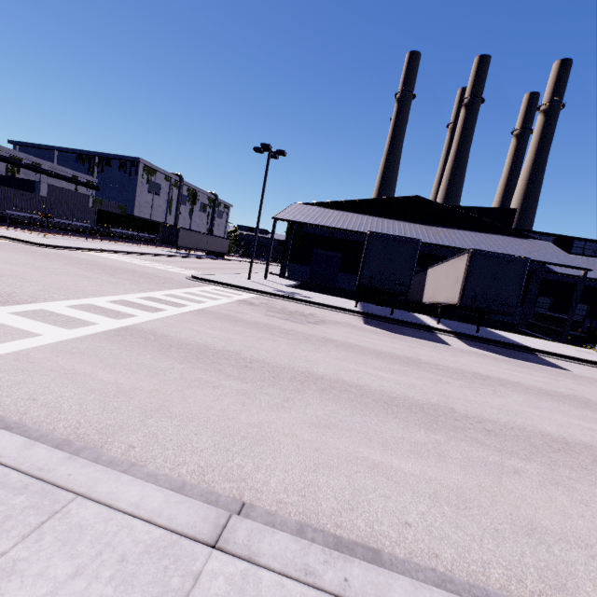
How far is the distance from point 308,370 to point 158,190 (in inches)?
2742

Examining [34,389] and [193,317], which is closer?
[34,389]

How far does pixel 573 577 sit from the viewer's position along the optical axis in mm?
2926

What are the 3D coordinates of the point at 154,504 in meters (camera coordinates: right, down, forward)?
(-1.23, 1.75, 2.54)

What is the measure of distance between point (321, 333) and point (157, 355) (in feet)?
20.4

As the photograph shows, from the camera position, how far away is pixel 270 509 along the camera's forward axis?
3055 millimetres

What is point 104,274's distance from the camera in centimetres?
1513

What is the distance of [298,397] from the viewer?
5648 mm

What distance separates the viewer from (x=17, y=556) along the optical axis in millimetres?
1999

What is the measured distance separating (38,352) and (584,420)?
12088 millimetres

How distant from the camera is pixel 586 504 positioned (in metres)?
4.09

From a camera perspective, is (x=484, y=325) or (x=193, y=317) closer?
(x=193, y=317)

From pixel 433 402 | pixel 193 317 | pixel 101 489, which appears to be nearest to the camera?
pixel 101 489

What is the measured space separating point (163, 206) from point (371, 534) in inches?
2946

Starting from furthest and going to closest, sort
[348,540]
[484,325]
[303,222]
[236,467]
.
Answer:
[484,325], [303,222], [236,467], [348,540]

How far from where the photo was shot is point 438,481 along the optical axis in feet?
13.1

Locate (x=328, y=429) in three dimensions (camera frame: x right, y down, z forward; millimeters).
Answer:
(482, 2086, 4750)

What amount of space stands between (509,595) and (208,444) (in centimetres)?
332

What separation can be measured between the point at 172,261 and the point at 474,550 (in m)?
31.5

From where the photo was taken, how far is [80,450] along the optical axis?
3.28 metres

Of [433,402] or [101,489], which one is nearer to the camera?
[101,489]

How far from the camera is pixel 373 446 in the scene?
4.52m

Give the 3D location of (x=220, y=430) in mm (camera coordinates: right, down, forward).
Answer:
(-1098, 1860, 4207)
